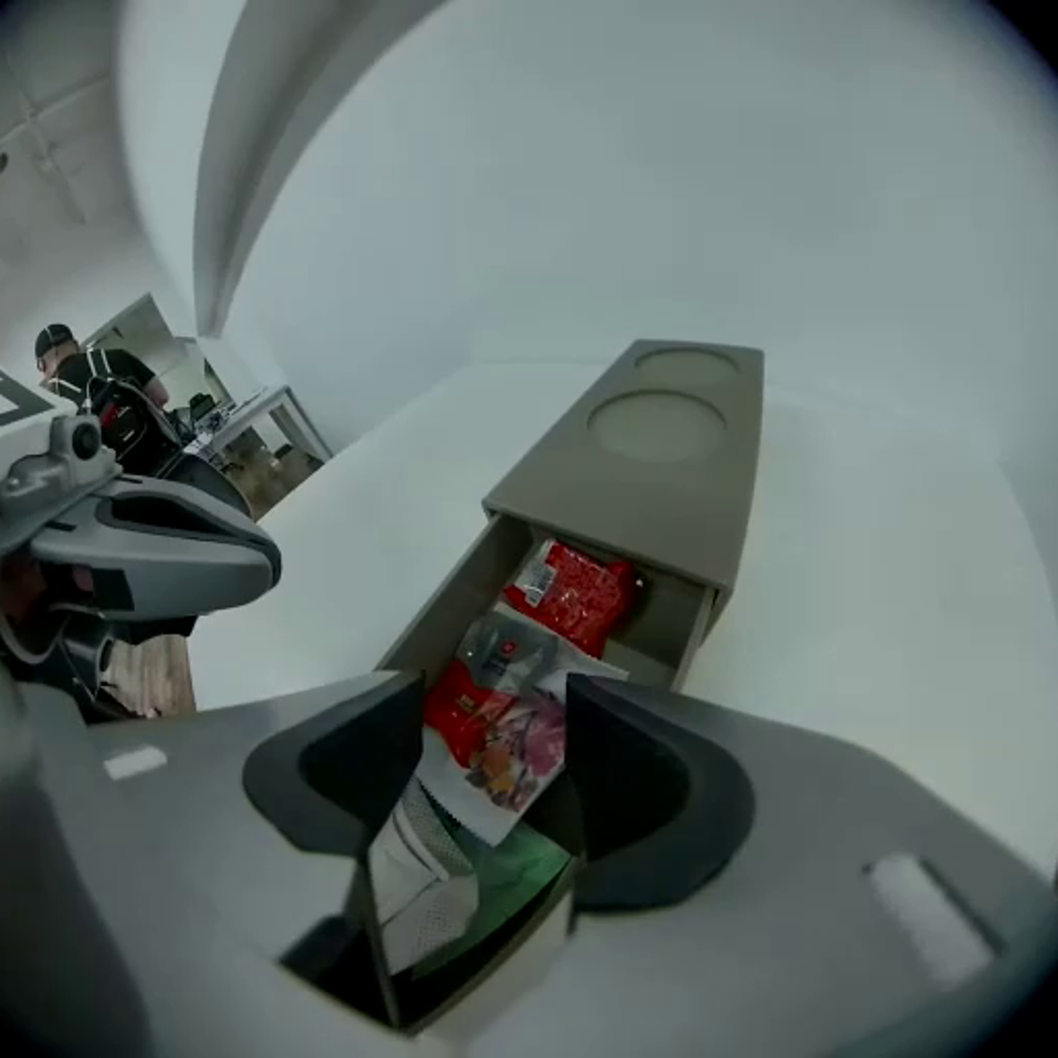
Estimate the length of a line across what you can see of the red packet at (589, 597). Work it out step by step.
Physical span ~ 5.9 cm
Opposite edges: (528, 560), (623, 618)
Apparent span = sqrt((623 - 528)**2 + (618 - 560)**2) = 111 px
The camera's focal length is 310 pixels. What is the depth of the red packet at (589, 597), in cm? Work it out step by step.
Depth = focal length * physical span / apparent span = 310 * 5.9 / 111 = 16.5 cm
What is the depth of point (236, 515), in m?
0.125
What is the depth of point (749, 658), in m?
0.132
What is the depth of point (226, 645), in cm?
24.1
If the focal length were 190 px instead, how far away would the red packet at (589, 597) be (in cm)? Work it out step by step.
Depth = focal length * physical span / apparent span = 190 * 5.9 / 111 = 10.1 cm
